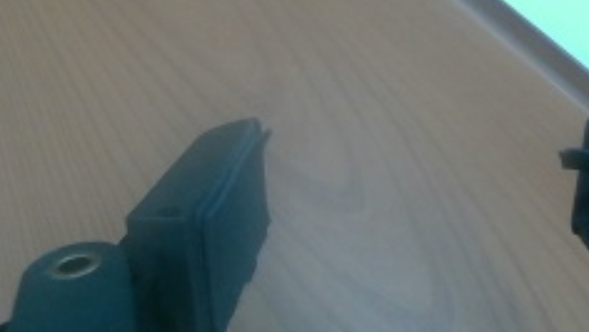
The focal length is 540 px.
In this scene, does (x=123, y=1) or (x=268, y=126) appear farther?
(x=123, y=1)

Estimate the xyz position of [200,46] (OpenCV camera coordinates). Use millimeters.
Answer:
(-34, -45, 209)

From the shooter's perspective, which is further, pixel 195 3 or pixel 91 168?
pixel 195 3

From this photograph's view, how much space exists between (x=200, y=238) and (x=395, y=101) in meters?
0.15

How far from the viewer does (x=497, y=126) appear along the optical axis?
210 millimetres

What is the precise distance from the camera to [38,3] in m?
0.21

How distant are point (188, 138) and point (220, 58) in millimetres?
42

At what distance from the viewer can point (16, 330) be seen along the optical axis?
2.43 inches

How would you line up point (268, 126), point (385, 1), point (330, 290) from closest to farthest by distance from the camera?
point (330, 290) → point (268, 126) → point (385, 1)

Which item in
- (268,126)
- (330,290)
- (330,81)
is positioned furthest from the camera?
(330,81)

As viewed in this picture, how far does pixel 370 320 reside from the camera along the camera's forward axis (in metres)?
0.15

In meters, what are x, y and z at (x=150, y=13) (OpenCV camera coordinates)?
(-0.054, -0.059, 0.216)

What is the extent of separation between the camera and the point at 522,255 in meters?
0.17

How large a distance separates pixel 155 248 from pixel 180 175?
14 millimetres

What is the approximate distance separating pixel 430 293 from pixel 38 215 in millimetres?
108

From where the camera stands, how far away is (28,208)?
0.506ft

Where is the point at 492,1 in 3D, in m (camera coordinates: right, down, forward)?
(0.102, -0.085, 0.263)

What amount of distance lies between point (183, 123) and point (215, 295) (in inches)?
4.37

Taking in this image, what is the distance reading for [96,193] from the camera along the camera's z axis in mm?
160

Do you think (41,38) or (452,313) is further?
(41,38)

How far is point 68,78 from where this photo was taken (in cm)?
18.7

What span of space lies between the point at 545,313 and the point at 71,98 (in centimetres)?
16.1

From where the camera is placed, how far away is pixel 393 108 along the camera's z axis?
20.5 centimetres
